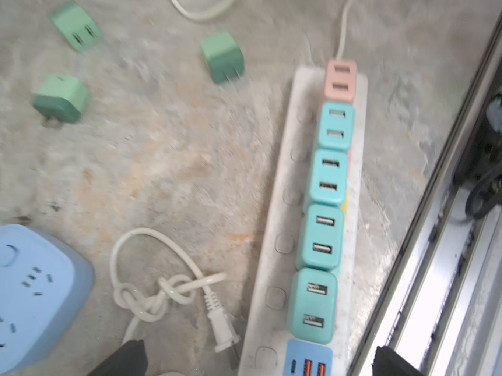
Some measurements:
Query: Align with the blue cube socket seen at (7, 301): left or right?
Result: Left
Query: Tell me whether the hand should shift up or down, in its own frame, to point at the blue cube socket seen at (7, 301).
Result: Down
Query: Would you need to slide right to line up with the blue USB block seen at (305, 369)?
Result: Yes
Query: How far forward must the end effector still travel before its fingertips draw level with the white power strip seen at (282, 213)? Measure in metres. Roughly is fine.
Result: ~0.13 metres
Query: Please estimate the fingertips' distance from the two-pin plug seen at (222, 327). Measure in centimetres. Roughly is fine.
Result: ~11 centimetres
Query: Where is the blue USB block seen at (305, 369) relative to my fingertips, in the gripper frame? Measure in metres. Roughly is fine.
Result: Right by 0.04 metres; down by 0.09 metres; forward by 0.05 metres
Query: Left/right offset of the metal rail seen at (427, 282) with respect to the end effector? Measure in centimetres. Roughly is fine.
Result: Right by 16 centimetres
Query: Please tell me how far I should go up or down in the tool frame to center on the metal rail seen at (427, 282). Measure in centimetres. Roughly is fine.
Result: Down by 7 centimetres
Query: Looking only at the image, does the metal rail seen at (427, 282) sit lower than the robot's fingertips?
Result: No
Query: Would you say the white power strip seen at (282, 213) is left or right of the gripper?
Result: Right
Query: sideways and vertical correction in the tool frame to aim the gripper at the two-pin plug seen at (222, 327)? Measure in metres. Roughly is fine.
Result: Left by 0.03 metres; down by 0.08 metres
